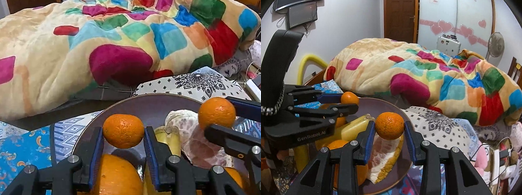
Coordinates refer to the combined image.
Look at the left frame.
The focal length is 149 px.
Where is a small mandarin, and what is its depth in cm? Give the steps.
Position in the image: (123, 131)
Opposite edges: (102, 131), (144, 131)
Apparent size = 144 - 102 = 42 px
Real size ~ 3.2 cm
Depth = focal length * real size / apparent size = 149 * 3.2 / 42 = 11.4 cm
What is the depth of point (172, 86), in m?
0.272
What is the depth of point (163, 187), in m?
0.063
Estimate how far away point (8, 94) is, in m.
0.298
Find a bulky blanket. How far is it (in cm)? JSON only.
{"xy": [100, 41], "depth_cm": 32.2}
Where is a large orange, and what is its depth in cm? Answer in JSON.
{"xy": [110, 189], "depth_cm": 8.7}
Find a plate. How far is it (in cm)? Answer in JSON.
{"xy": [148, 99], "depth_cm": 18.8}
